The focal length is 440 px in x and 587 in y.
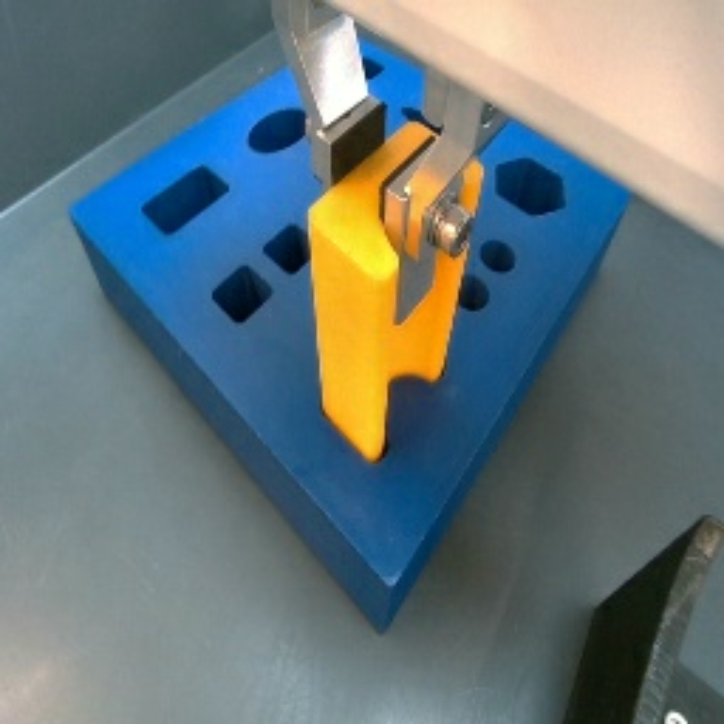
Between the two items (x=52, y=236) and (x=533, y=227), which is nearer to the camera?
(x=533, y=227)

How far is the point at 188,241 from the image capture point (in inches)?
8.95

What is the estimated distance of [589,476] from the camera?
22.5 centimetres

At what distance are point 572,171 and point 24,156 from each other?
376mm

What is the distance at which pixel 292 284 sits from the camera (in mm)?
215

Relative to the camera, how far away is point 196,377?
0.203 meters

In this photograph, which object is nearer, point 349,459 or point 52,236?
point 349,459

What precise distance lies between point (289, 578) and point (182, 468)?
0.233ft

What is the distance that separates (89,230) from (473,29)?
22.5 centimetres

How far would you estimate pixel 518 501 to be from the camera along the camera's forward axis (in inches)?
8.59

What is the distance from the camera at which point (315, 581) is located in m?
0.198

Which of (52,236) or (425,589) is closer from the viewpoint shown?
(425,589)

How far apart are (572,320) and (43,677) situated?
0.995ft

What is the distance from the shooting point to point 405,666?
0.183m

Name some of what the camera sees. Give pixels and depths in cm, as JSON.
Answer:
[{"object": "board", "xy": [270, 340], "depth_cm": 19.8}]

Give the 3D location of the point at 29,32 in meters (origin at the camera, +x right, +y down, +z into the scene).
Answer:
(-0.222, -0.169, 0.299)

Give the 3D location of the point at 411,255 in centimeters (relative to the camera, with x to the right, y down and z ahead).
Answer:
(1.6, -2.2, 12.2)

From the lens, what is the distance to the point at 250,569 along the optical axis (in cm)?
20.0
